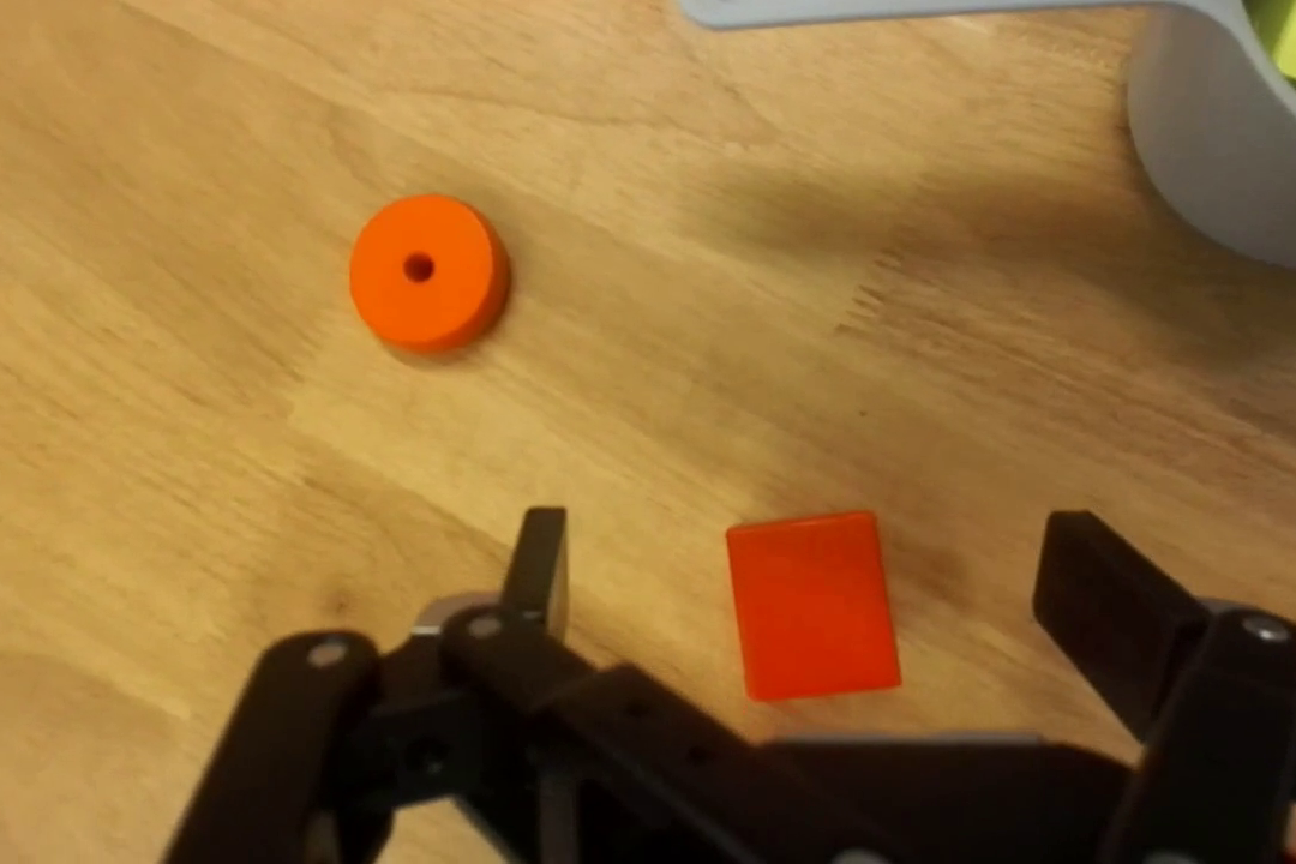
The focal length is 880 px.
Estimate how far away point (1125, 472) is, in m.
0.185
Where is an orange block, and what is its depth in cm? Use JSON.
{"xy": [805, 562], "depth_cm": 16.1}
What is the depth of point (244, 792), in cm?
8.5
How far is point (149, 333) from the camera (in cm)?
22.2
